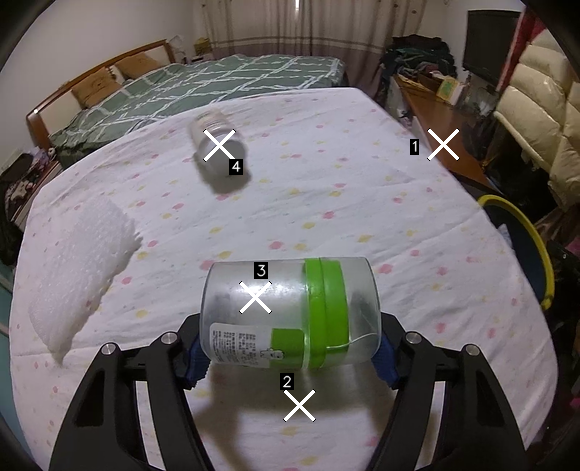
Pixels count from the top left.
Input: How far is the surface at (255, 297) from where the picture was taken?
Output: 7.6 cm
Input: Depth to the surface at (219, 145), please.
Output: 17.4 cm
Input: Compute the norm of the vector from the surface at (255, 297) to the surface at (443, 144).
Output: 88.0 cm
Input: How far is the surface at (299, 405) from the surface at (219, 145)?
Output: 19.7 cm
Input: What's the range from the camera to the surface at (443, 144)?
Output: 62.2 cm
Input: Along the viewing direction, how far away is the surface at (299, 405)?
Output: 9.4 cm
